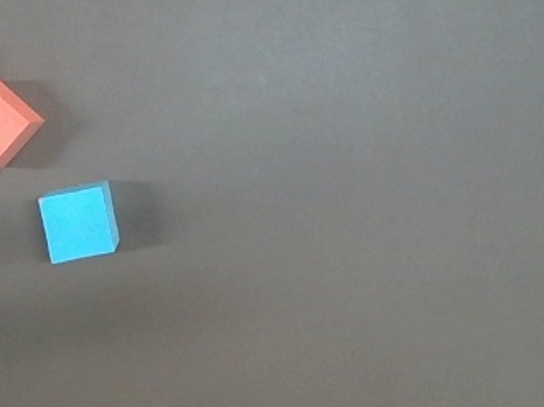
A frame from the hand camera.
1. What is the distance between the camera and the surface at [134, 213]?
around 0.622 m
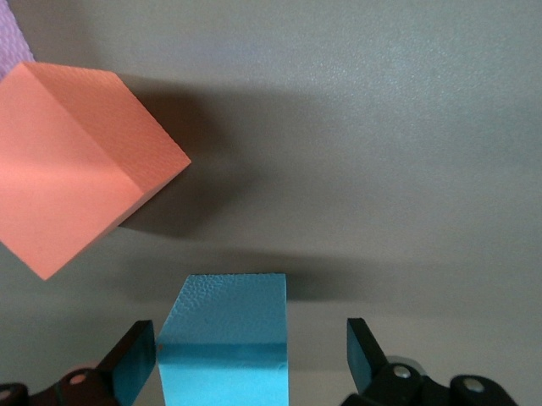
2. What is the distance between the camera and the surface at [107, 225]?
around 0.124 m
